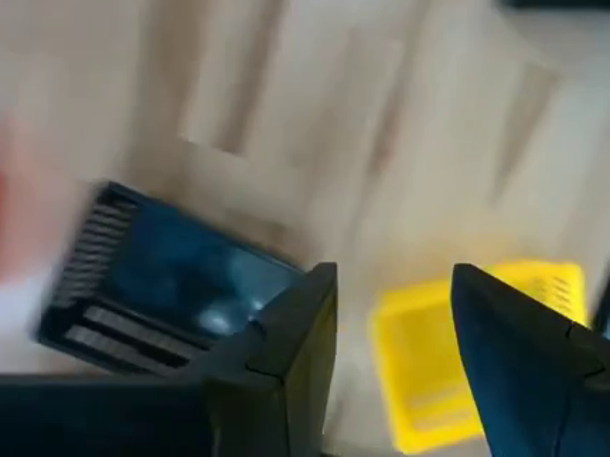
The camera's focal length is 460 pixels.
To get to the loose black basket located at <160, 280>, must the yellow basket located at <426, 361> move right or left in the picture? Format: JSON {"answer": "left"}
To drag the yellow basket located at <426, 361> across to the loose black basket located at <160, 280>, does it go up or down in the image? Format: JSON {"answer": "up"}
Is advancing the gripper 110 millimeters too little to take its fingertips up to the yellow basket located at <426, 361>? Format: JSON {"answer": true}
